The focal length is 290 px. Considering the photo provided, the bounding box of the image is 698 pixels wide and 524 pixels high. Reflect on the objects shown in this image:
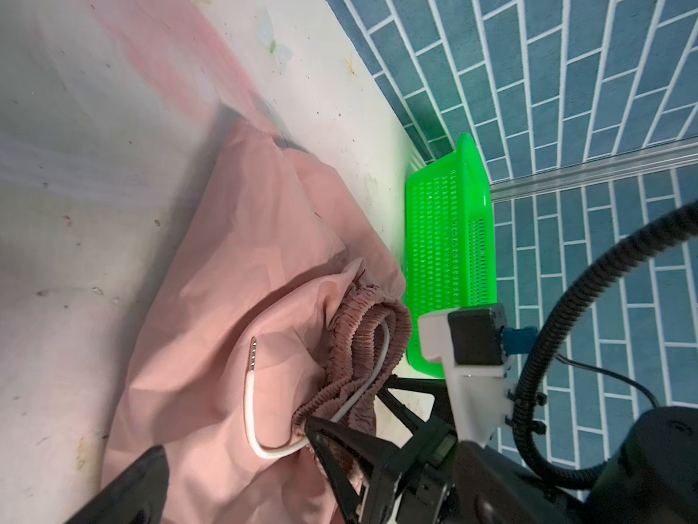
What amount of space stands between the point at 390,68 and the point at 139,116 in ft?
1.303

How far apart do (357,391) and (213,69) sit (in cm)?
24.2

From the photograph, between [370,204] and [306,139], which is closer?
[306,139]

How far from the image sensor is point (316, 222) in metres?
0.235

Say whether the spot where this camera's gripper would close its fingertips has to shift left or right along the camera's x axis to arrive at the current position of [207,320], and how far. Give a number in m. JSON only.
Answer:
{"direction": "left", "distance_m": 0.067}

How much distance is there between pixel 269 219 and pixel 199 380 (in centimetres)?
10.4

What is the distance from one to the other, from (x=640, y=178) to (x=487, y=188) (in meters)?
0.311

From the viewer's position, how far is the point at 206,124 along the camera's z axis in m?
0.195

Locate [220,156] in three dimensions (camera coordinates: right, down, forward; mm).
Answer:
(-88, -66, 193)

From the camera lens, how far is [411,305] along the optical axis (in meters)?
0.460

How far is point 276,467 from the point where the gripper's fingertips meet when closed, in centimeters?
12.8

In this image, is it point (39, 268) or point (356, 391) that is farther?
point (356, 391)

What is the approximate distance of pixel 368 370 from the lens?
0.235m

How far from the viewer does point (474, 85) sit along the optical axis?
0.498 metres

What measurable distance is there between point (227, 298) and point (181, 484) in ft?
0.302

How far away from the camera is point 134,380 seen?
0.128 meters

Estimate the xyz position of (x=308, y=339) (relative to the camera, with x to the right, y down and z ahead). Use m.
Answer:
(-0.034, 0.058, 0.225)

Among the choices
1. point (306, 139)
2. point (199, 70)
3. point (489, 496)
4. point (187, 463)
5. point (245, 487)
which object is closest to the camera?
point (489, 496)

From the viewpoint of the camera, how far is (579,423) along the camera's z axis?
0.611 metres

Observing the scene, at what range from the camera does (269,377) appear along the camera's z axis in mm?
183

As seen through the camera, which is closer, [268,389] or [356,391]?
[268,389]

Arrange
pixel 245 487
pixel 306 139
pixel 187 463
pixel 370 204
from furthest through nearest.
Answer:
pixel 370 204
pixel 306 139
pixel 245 487
pixel 187 463

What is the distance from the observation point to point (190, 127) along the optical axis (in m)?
0.185

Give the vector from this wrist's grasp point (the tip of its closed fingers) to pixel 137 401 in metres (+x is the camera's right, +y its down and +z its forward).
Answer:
(-0.091, 0.007, 0.039)

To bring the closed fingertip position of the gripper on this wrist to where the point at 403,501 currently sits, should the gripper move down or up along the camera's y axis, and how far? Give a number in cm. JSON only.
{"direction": "down", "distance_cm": 6.1}

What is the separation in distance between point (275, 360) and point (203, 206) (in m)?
0.104

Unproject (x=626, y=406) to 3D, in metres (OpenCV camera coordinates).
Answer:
(0.498, 0.247, 0.588)
